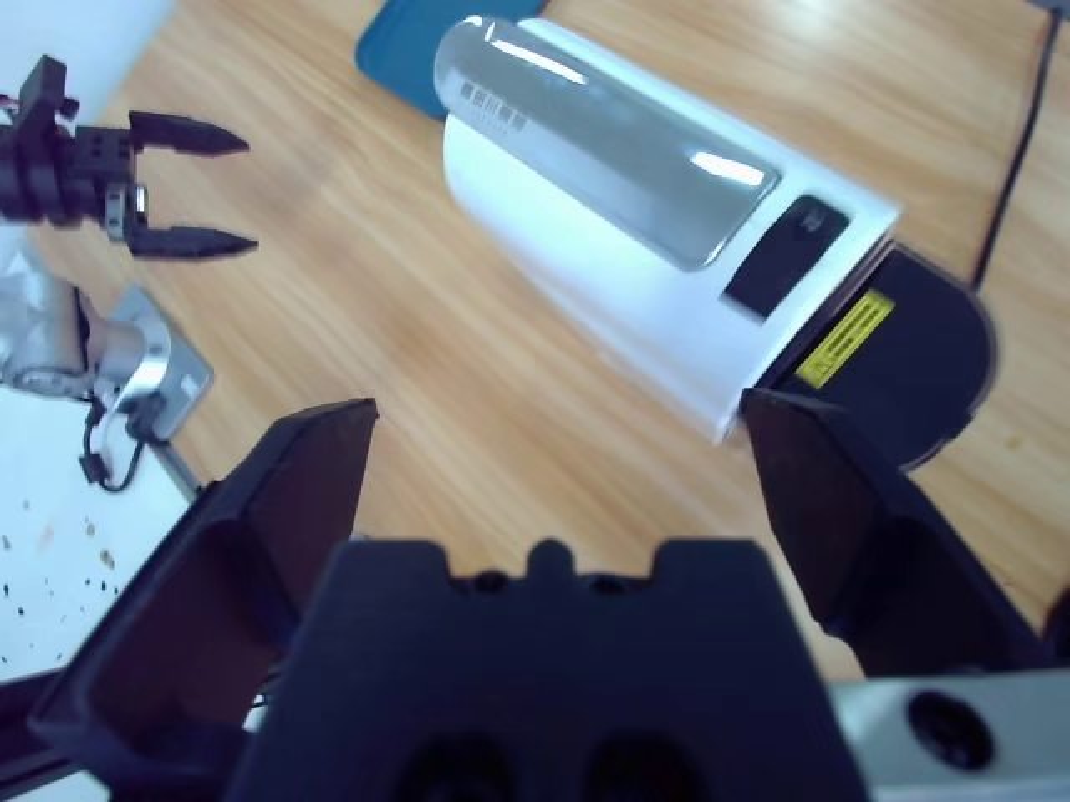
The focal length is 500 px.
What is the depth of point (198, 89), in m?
0.614
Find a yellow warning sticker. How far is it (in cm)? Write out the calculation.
Location: (875, 308)
Edges: (806, 382), (884, 296)
Apparent span = √((884 - 806)² + (382 - 296)²) = 116 px
Actual span ≈ 5.0 cm
Distance from the camera = focal length · actual span / apparent span = 500 · 5.0 / 116 = 21.6 cm
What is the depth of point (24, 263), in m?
0.687
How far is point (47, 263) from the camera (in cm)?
66.9
